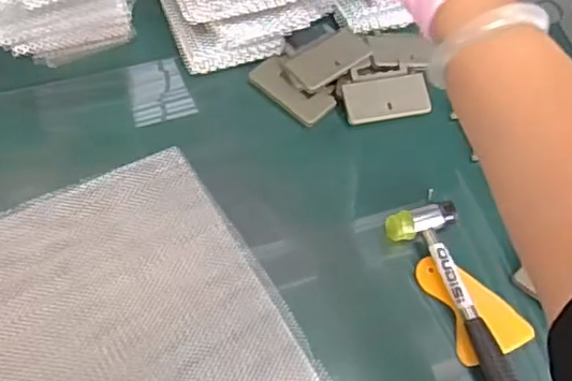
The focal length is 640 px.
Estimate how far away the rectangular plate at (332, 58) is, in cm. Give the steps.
Edge pixels: (290, 80), (363, 38)
True span ≈ 8.4 cm
Span in the image = √((363 - 290)² + (80 - 38)²) = 84 px
Distance = focal length · true span / span in the image = 640 · 8.4 / 84 = 64.0 cm
